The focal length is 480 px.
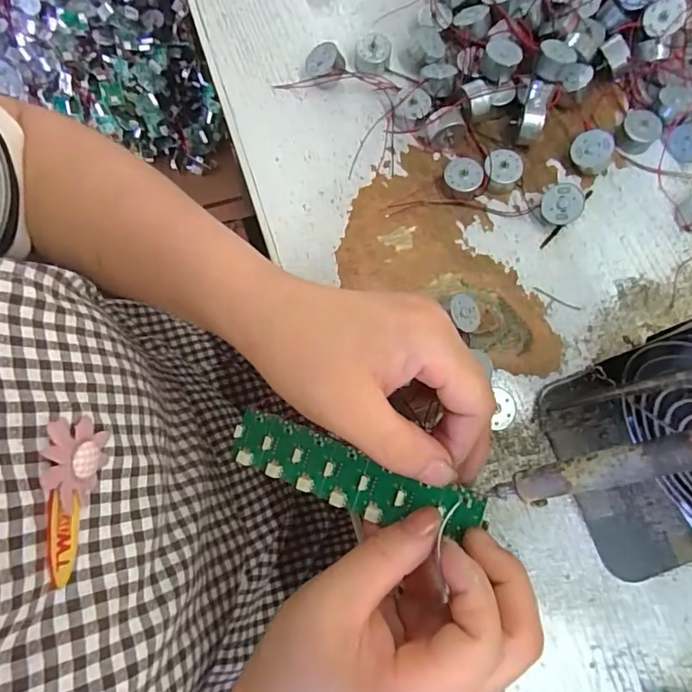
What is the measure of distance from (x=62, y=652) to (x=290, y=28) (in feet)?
1.226

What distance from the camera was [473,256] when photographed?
29.8 cm

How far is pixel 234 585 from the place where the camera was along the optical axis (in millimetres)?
298

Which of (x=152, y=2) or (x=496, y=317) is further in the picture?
(x=152, y=2)

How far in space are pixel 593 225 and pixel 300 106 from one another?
20.5cm

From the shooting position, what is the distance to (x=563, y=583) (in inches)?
10.05

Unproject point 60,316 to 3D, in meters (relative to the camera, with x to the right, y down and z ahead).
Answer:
(-0.127, -0.013, 0.216)

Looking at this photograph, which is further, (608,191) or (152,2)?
(152,2)

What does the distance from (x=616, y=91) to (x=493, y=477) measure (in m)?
0.269

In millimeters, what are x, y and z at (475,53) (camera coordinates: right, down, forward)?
(84, -189, 312)

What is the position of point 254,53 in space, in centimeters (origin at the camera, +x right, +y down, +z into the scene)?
(-6.3, -20.0, 33.0)

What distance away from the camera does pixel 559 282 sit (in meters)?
0.293

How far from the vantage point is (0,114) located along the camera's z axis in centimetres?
25.3

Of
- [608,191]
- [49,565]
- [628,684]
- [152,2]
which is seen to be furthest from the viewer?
[152,2]

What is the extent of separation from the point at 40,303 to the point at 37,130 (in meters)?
0.123

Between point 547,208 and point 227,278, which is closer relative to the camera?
point 227,278

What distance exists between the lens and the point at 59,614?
0.624 feet

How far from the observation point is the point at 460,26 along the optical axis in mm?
315

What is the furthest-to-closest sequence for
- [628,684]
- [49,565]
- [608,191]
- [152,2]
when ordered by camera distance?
[152,2] > [608,191] > [628,684] > [49,565]

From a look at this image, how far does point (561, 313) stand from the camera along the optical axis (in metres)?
0.289

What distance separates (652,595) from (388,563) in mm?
159

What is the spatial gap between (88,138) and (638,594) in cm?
38.9

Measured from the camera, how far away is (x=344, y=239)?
0.300 m
